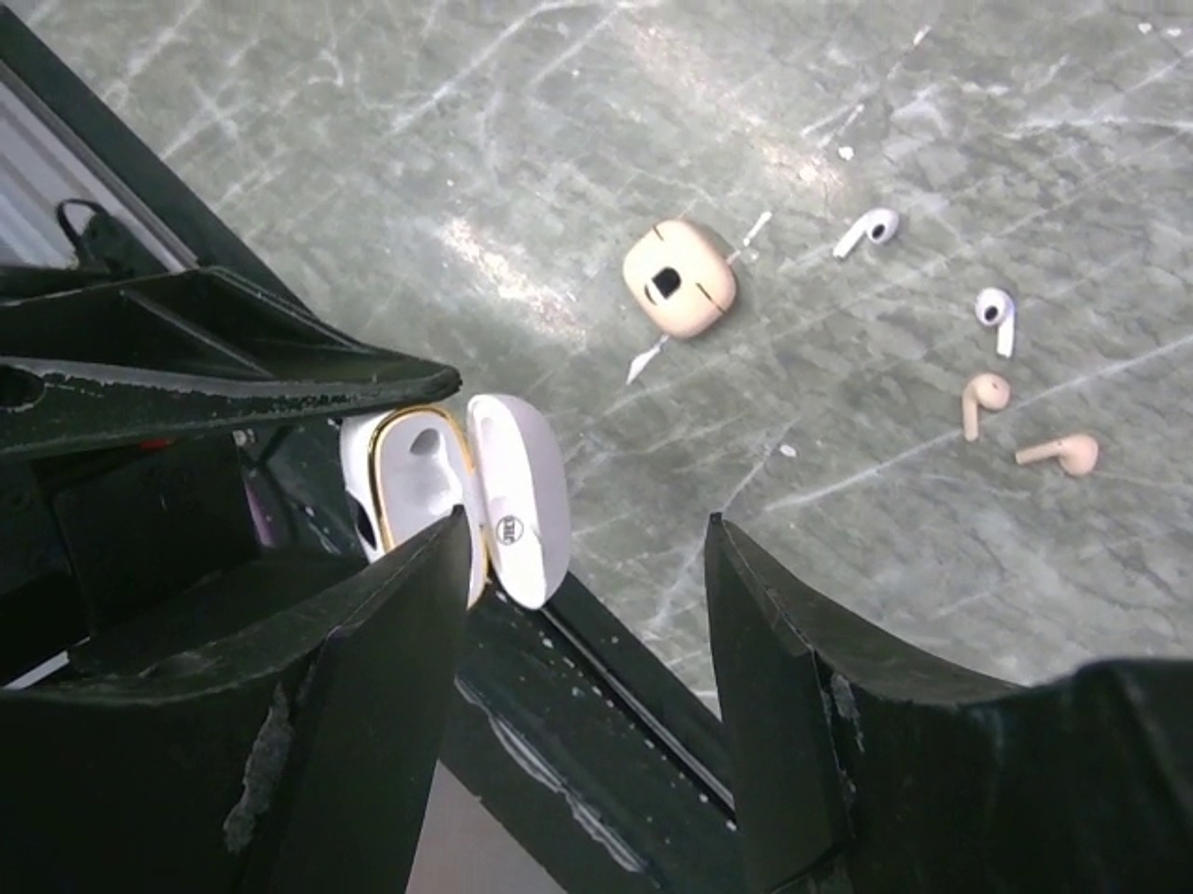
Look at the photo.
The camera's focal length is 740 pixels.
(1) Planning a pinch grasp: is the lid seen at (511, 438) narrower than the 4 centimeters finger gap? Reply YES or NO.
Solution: YES.
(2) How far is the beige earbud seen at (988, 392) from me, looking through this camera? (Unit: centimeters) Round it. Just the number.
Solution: 32
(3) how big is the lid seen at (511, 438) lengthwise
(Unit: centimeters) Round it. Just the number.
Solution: 5
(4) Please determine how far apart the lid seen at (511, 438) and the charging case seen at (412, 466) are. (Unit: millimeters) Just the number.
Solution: 22
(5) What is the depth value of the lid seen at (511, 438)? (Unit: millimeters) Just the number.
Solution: 159
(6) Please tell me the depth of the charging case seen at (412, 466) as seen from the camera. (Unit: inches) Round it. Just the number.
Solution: 6
